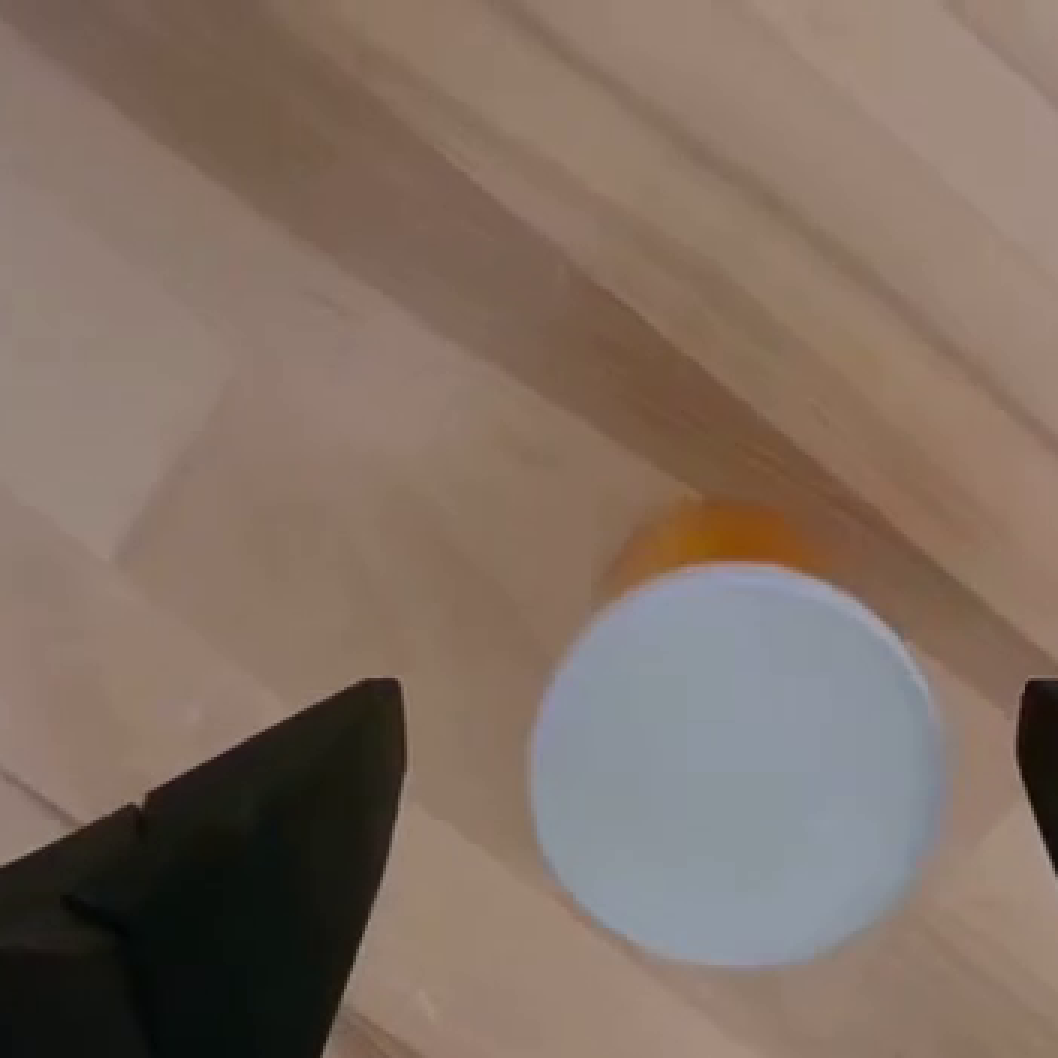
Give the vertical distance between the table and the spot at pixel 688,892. approximately 6.6 cm
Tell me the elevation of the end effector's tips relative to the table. approximately 5.9 cm
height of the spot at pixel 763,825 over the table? approximately 6.6 cm
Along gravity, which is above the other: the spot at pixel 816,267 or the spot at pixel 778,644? the spot at pixel 778,644
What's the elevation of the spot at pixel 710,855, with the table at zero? approximately 6.6 cm
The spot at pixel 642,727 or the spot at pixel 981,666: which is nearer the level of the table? the spot at pixel 981,666
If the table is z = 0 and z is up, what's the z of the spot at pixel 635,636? approximately 6.5 cm
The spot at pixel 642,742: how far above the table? approximately 6.6 cm
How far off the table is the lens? approximately 16.3 cm
